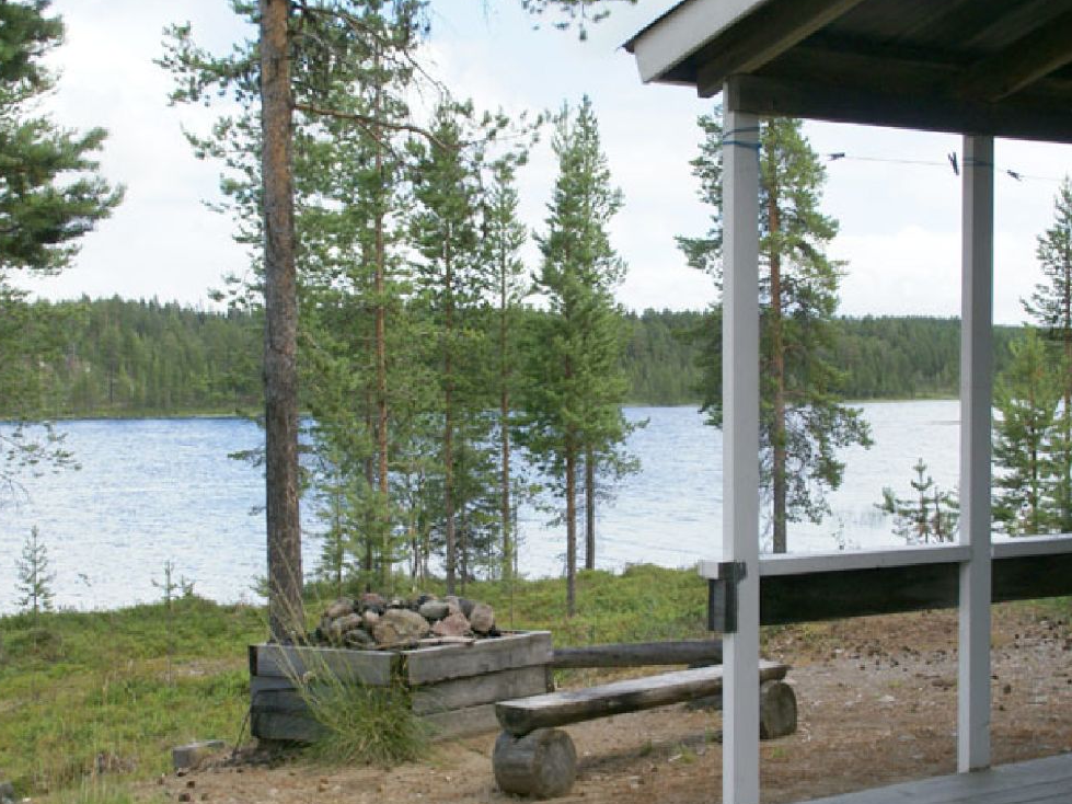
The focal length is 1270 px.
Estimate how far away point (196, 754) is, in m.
8.578
